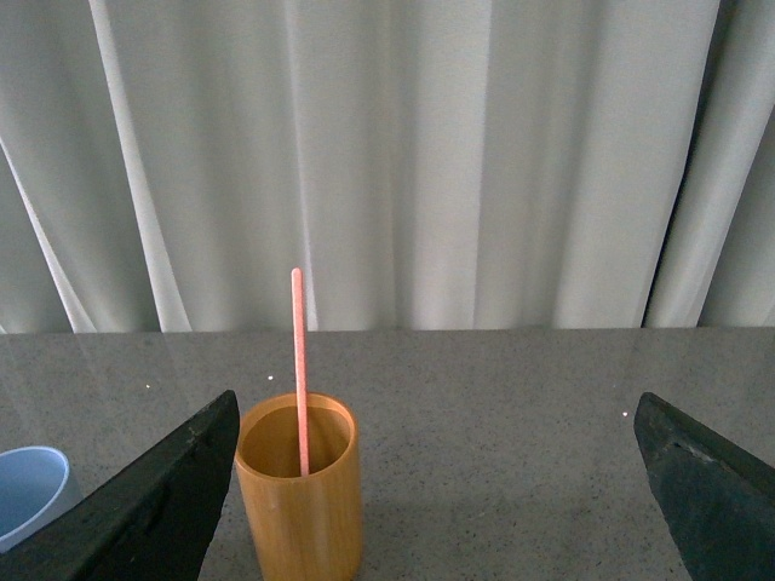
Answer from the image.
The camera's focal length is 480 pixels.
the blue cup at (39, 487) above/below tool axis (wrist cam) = down 0.212 m
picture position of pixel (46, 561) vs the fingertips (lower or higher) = lower
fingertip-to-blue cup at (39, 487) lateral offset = left 0.252 m
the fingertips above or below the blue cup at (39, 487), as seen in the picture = above
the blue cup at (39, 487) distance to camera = 0.333 m
